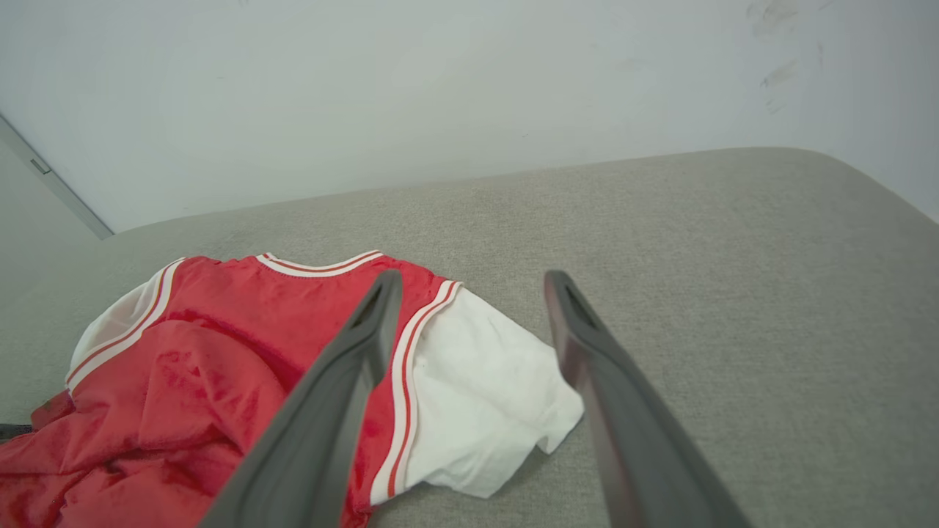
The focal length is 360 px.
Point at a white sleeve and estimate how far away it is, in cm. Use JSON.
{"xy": [484, 416], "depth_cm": 18.4}
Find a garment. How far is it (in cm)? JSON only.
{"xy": [194, 356], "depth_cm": 22.2}
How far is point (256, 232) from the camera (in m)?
0.446
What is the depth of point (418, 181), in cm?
67.2
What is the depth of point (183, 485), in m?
0.190
